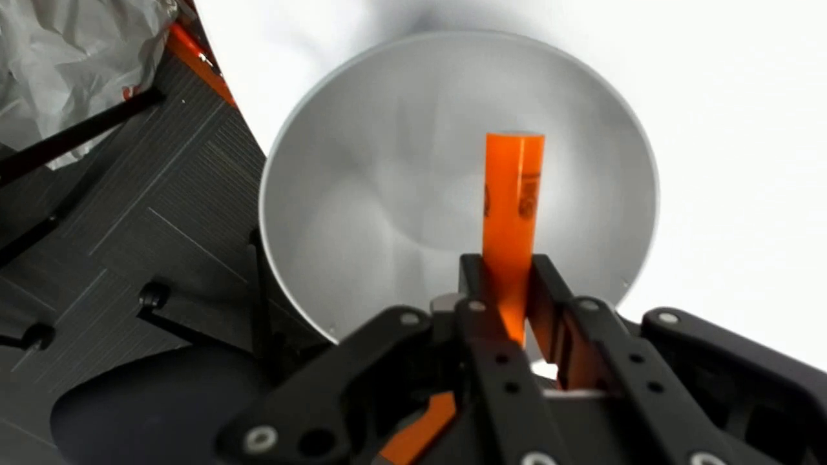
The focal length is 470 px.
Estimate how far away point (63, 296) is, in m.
1.259
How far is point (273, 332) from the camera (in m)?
1.306
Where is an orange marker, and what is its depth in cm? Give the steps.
Pixel: (512, 147)
Edge pixels: (483, 234), (533, 239)
Apparent size = sqrt((533 - 483)^2 + (239 - 234)^2) = 50 px
Real size: about 1.6 cm
Depth = focal length * real size / apparent size = 470 * 1.6 / 50 = 15.0 cm
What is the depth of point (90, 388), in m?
0.855
